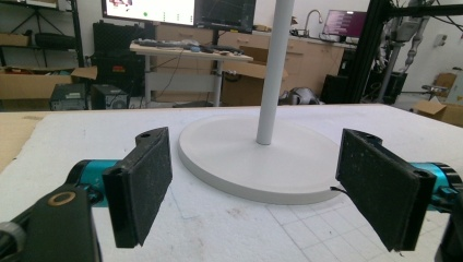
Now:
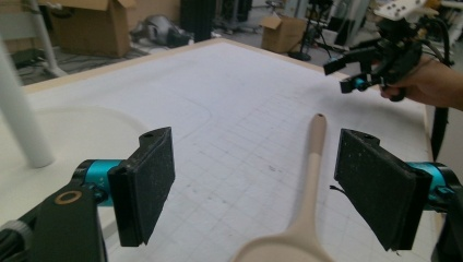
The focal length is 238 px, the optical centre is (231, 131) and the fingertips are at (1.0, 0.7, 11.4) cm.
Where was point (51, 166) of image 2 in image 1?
[269, 146]
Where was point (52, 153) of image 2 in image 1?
[271, 138]
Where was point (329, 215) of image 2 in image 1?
out of view
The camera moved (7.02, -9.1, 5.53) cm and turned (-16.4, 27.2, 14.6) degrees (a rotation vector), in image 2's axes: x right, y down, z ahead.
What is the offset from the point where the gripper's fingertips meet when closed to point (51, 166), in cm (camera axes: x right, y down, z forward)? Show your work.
Match in image 1: (269, 146)
Lens distortion: small
Corrected for the turn = (269, 146) rotated by (16.4, -27.2, -14.6) degrees = (146, 80)
Parallax in x = 146 - 51 = 95 px
Pixels from centre = 146 - 231 = -85 px
Depth = (focal length × move right - pixels from centre × move ahead) / parallax = (238 × 7.02 - (-85) × 5.53) / 95 = (1670.76 - (-470.05)) / 95 = 2140.81 / 95 = 22.5 cm
Right of the camera ≈ -17.2 cm
Down from the camera ≈ 3.4 cm
Offset = (right, down, depth) - fingertips = (-17.2, 3.4, 22.5) - (1.0, 0.7, 11.4) = (-18.2, 2.7, 11.1) cm
Would the fingertips close on that exact spot? no
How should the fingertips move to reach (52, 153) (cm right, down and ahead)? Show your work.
Match in image 1: (271, 138)
Lens distortion: small
Corrected for the turn = (271, 138) rotated by (16.4, -27.2, -14.6) degrees = (146, 71)
Parallax in x = 146 - 52 = 94 px
Pixels from centre = 146 - 231 = -85 px
Depth = (focal length × move right - pixels from centre × move ahead) / parallax = (238 × 7.02 - (-85) × 5.53) / 94 = (1670.76 - (-470.05)) / 94 = 2140.81 / 94 = 22.8 cm
Right of the camera ≈ -17.3 cm
Down from the camera ≈ 2.2 cm
Offset = (right, down, depth) - fingertips = (-17.3, 2.2, 22.8) - (1.0, 0.7, 11.4) = (-18.3, 1.5, 11.4) cm
Would the fingertips close on that exact spot? no
